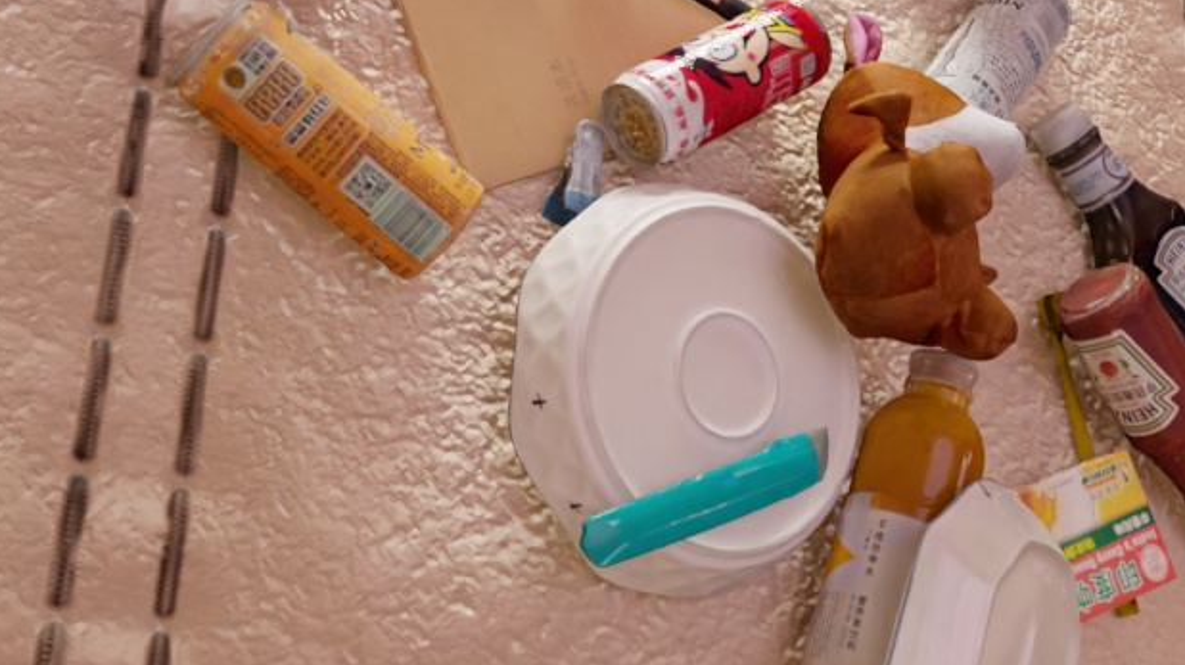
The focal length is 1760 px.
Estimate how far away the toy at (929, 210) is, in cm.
93.1
